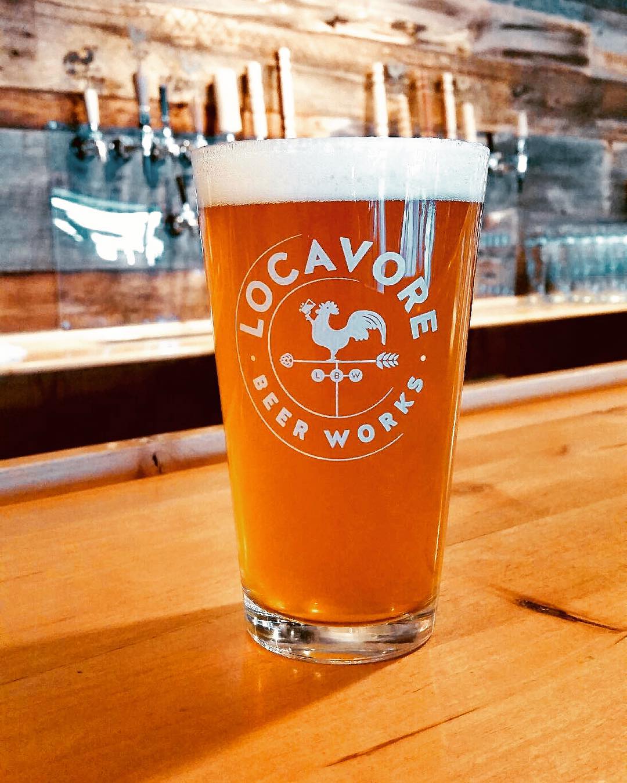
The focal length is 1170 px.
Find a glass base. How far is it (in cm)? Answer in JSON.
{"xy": [338, 635], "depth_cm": 34.3}
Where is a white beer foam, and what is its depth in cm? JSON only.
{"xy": [340, 170], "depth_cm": 33.1}
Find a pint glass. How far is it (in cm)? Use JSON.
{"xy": [342, 377], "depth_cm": 33.6}
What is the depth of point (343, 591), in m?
0.345
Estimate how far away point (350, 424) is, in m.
0.338
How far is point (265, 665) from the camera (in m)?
0.337
